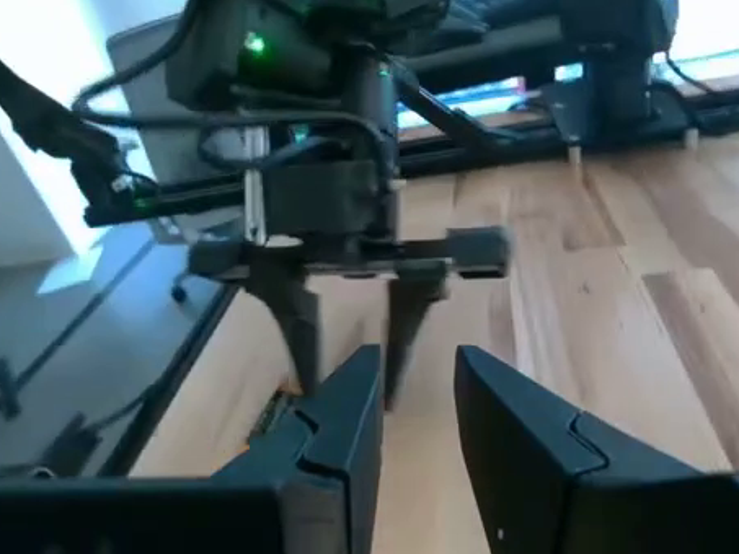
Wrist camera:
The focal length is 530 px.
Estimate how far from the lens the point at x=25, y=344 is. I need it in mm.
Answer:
Roughly 2304 millimeters.
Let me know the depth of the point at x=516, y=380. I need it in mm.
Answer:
Roughly 87 millimeters.
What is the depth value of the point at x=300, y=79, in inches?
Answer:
Roughly 10.8 inches.
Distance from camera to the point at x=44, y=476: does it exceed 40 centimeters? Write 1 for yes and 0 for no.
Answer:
0
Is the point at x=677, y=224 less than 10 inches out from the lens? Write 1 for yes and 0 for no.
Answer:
0
